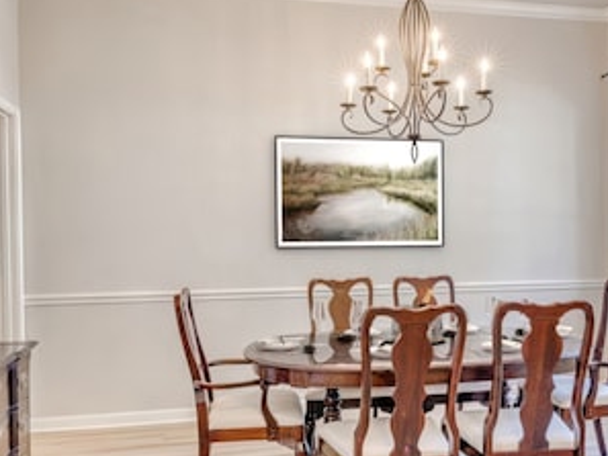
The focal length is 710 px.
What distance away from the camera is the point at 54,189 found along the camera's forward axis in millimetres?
4851

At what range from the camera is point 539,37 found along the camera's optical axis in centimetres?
536

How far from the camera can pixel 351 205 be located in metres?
5.07

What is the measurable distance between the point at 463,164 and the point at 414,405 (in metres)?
3.01

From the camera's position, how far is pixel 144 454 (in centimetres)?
421

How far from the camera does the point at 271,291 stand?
5014 mm

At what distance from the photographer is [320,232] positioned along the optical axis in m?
5.03

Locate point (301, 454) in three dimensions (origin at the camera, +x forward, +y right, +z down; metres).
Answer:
(3.19, 0.00, 1.03)

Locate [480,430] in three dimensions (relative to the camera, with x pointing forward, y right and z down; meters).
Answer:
(2.80, 0.72, 0.83)

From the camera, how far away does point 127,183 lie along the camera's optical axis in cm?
492

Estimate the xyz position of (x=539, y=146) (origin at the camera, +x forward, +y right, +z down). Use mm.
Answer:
(5353, 1845, -640)

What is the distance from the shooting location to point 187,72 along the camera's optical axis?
4976mm

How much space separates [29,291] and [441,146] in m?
2.99

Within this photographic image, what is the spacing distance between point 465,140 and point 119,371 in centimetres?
296

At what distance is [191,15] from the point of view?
4.98m

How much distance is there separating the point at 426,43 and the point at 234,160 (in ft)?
6.16

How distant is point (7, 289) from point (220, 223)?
1.37 meters

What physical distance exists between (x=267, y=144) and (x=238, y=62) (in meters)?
0.59
